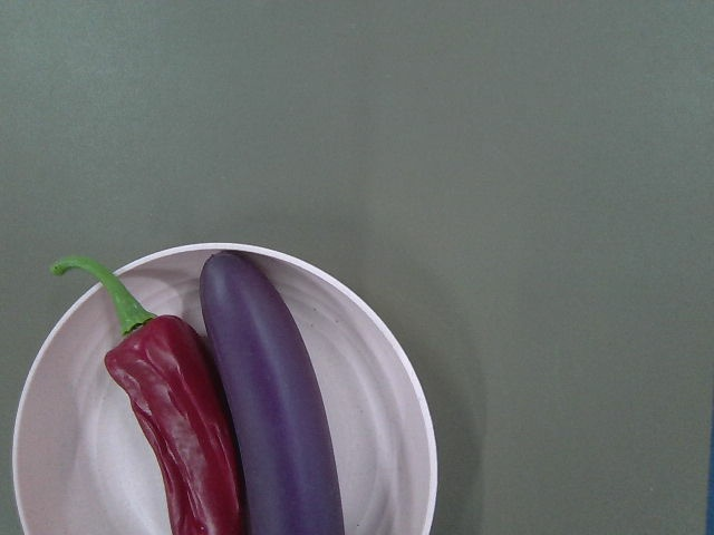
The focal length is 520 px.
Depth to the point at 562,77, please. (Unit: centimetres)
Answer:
25.0 cm
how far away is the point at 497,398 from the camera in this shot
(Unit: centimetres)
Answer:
24.7 cm
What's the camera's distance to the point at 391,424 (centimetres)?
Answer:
24.4 cm
